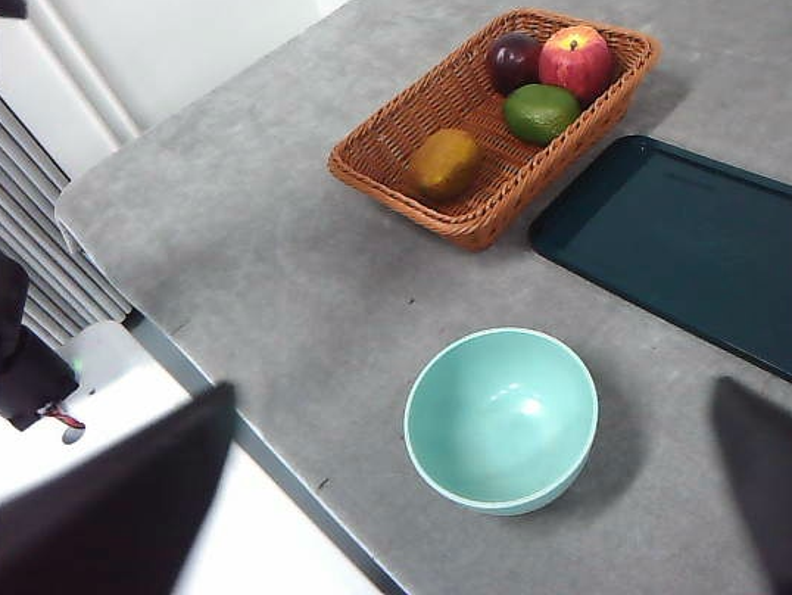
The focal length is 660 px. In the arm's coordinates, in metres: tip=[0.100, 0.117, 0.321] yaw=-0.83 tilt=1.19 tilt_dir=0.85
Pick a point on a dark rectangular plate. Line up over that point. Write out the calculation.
Dark rectangular plate: pixel (727, 256)
Going straight down, the gripper lands: below the image
Error right in the image ~ 0.125 m
Error up in the image ~ 0.291 m
Image right, in the arm's axes = (cos(yaw), sin(yaw)) = (cos(-0.83), sin(-0.83)) = (0.675, -0.738)
Image up, in the arm's axes = (-sin(yaw), cos(yaw)) = (0.738, 0.675)
Move = error right * image right + error up * image up = 0.125 * (0.675, -0.738) + 0.291 * (0.738, 0.675) = (0.299, 0.104) m
Goal = tip + move = (0.100, 0.117) + (0.299, 0.104) = (0.399, 0.221) m
Distance to move = sqrt(0.299**2 + 0.104**2) = 0.317 m
Lined up to begin with (within 0.02 m)? 0.317 >= 0.02, so no
